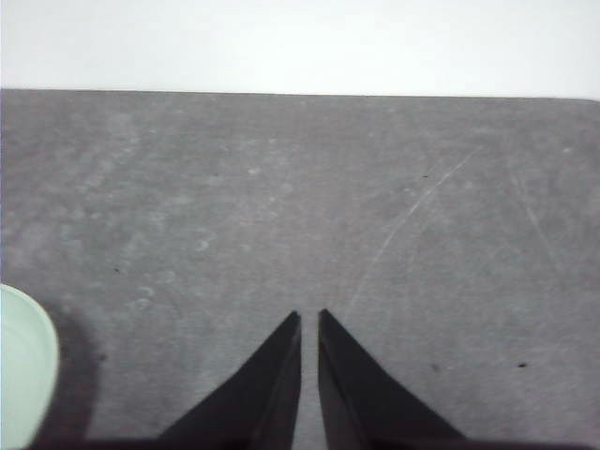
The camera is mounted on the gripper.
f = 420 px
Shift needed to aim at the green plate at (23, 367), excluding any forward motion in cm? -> 16.3 to the left / 9.2 down
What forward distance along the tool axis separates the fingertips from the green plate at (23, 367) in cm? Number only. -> 9.2
